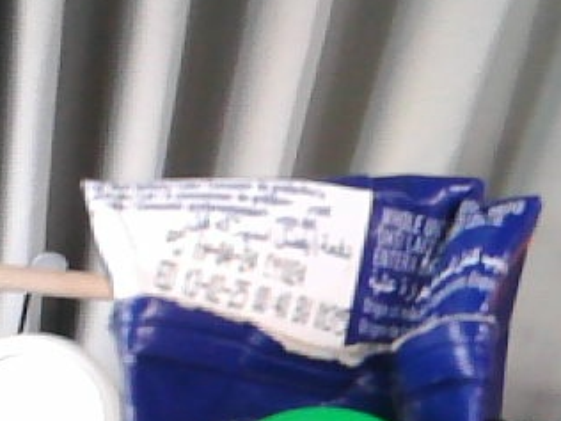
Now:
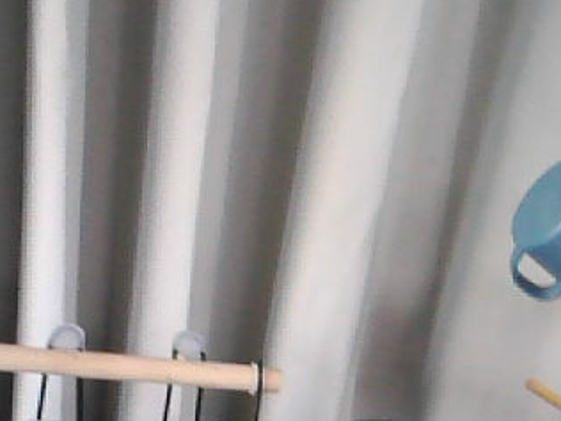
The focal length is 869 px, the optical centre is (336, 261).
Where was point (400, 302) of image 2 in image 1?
hidden
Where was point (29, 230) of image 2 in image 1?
[115, 165]
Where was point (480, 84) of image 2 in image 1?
[545, 33]
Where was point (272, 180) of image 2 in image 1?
[344, 121]
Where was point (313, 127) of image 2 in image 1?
[392, 70]
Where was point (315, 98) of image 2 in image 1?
[396, 42]
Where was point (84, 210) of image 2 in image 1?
[168, 146]
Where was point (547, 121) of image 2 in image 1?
out of view
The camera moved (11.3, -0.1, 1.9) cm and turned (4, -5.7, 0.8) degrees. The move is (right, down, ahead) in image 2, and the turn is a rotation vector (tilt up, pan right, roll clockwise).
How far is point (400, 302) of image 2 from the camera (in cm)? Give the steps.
In image 1: hidden, so can't triangulate
Depth: about 67.4 cm
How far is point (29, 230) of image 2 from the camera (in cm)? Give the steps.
In image 1: (115, 165)
Lens distortion: small
With the camera's turn undone = (115, 165) rotated by (-4, 5.7, -0.8) degrees = (205, 230)
Disparity in x = 205 - 29 = 176 px
Pixels from centre = 205 - 336 = -131 px
Depth = (focal length * move right - pixels from centre * move ahead) / disparity = (869 * 11.3 - (-131) * 1.9) / 176 = (9819.7 - (-248.9)) / 176 = 10068.6 / 176 = 57.2 cm
